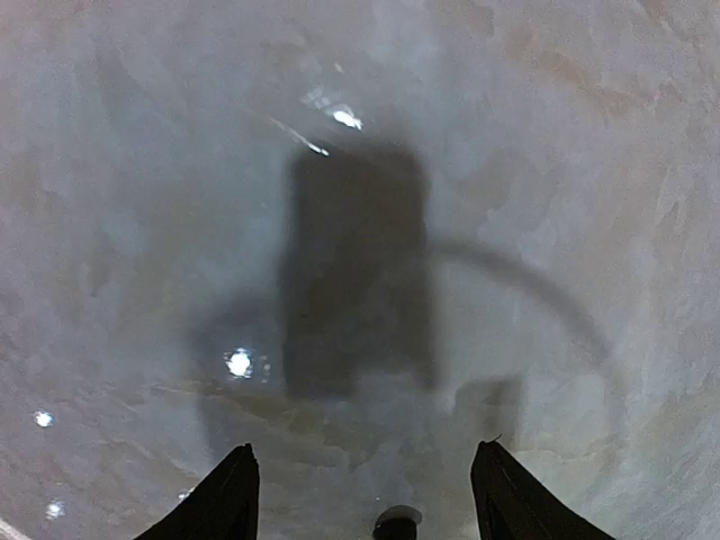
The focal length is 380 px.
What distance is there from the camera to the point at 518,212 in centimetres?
10.7

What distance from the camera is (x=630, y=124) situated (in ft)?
0.331

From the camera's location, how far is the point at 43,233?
102 mm

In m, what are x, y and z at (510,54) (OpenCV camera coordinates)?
(0.044, -0.063, 0.095)

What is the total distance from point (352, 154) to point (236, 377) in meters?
0.078

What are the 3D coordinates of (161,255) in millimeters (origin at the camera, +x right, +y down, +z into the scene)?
(-61, -4, 106)

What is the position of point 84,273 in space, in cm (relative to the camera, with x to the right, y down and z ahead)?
(-9.3, 0.2, 10.6)

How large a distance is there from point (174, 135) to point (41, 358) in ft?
0.351

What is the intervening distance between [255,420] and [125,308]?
0.190 feet

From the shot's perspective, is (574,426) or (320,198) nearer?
(320,198)

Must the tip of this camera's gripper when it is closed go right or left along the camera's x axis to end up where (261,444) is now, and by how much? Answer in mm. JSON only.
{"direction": "left", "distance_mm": 37}

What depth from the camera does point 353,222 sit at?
106 mm

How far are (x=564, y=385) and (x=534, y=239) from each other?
2.28 inches

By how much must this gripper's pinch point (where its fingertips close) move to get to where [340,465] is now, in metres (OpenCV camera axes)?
(-0.009, 0.019, 0.035)

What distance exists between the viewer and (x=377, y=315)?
0.113 meters

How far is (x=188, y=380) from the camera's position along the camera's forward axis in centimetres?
11.7

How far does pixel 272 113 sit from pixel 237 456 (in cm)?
9.0

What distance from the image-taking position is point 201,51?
92 mm

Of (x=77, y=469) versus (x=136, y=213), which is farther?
(x=77, y=469)

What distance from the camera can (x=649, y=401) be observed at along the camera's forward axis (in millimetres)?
130

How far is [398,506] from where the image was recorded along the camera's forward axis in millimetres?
135

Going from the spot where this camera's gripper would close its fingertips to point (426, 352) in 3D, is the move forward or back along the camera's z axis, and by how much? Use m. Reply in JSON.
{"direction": "forward", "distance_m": 0.024}

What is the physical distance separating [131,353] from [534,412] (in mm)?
146

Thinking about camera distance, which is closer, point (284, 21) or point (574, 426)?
point (284, 21)

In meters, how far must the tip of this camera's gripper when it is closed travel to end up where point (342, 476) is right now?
0.045
